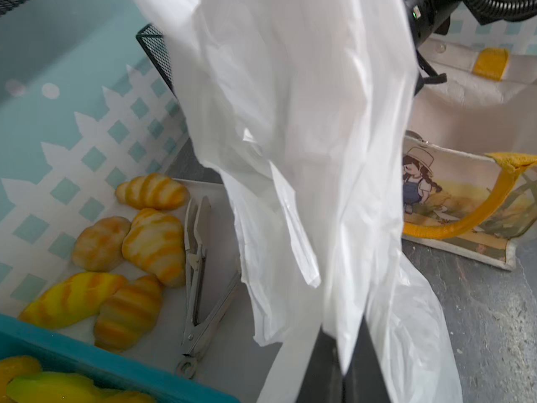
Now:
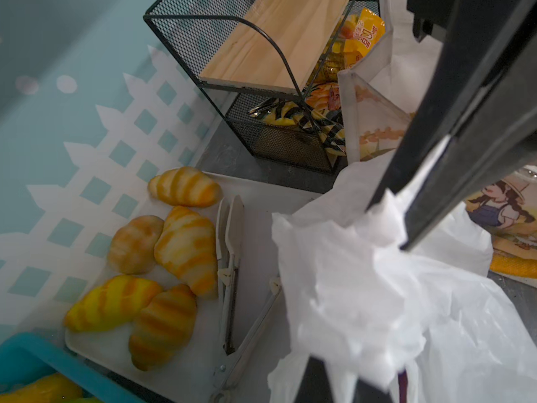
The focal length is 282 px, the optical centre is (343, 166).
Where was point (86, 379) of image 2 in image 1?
[59, 344]
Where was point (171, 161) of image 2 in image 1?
[139, 171]
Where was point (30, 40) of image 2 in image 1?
[23, 50]
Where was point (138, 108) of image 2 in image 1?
[113, 118]
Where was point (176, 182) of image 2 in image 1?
[145, 186]
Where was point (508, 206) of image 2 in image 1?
[423, 180]
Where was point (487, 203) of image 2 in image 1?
[409, 179]
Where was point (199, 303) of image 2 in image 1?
[166, 291]
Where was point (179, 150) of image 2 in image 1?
[147, 161]
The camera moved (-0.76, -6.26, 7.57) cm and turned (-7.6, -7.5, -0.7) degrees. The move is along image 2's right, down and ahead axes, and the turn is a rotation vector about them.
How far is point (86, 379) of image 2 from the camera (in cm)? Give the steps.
Same point in image 1: (59, 344)
Lens distortion: small, but non-square pixels can throw off triangulation
Estimated depth ≈ 26.3 cm
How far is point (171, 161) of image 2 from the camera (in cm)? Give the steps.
Same point in image 1: (139, 171)
Lens distortion: small
With the camera's turn undone = (139, 171) rotated by (7.6, 7.5, 0.7) degrees = (190, 132)
Shift in y = 132 - 161 = -29 px
Pixels from centre = 132 - 166 = -34 px
Depth = (focal length * move down - pixels from centre * move ahead) / shift = (282 * (-6.26) - (-34) * 7.57) / (-29) = (-1765.32 - (-257.38)) / (-29) = -1507.94 / (-29) = 52.0 cm
